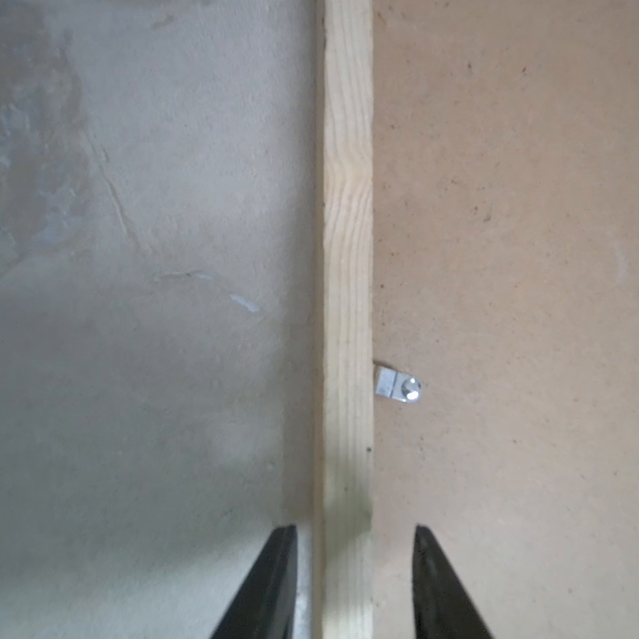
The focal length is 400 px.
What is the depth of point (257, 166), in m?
0.124
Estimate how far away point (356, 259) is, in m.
0.114
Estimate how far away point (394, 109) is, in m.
0.132
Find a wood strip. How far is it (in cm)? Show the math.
Location: (344, 432)
Edge pixels: (319, 335), (371, 335)
Apparent size = 371 − 319 = 52 px
True size ≈ 1.5 cm
Depth = focal length × true size ÷ apparent size = 400 × 1.5 ÷ 52 = 11.5 cm
